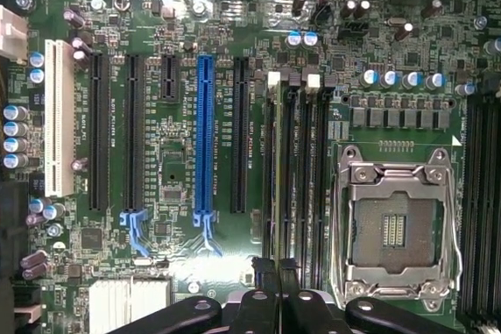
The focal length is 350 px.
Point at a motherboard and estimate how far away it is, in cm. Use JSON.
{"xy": [204, 131], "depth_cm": 19.9}
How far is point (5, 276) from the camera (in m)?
0.18
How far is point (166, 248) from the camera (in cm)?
20.9
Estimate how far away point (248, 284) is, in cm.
21.2
